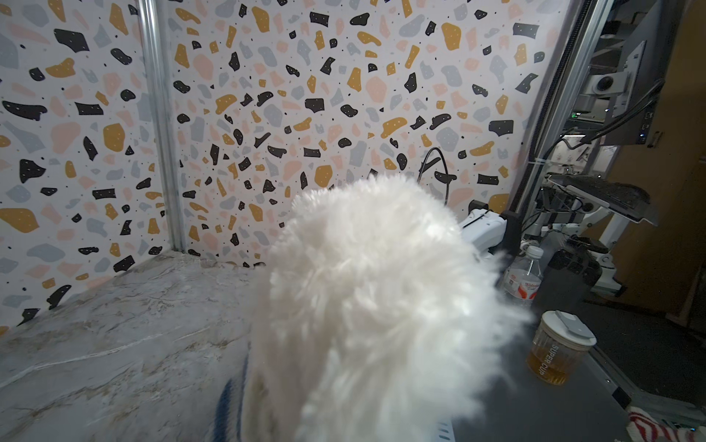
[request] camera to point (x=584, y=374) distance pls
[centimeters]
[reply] 59.6 centimeters.
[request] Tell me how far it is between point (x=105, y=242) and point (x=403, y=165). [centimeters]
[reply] 82.5 centimeters.
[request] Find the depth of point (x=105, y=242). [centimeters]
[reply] 64.9 centimeters.
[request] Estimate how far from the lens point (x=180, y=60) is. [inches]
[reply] 27.7 inches.
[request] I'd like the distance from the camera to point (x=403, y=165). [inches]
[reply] 28.4 inches.
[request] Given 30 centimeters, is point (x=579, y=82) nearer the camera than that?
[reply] No.
